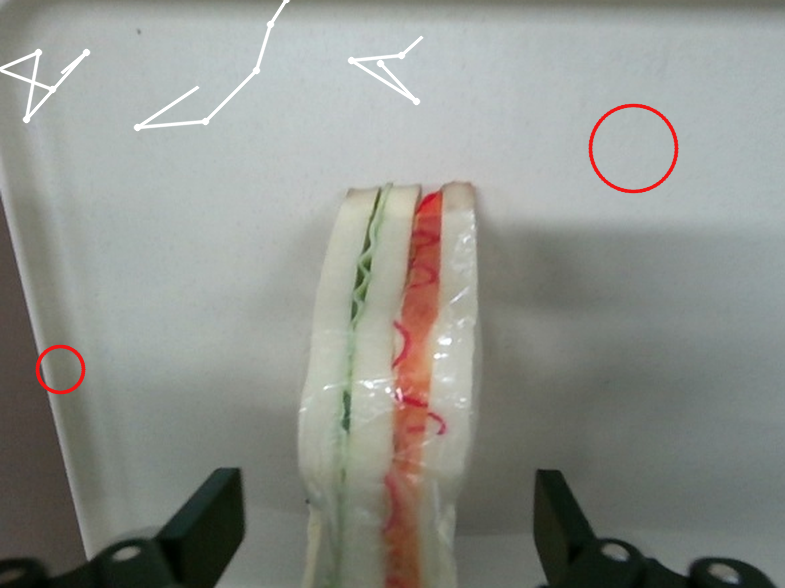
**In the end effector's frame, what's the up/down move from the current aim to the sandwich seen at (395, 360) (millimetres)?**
up: 44

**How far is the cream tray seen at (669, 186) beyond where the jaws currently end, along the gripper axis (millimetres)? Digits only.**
33

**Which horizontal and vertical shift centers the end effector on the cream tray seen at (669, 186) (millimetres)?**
right: 96; up: 93

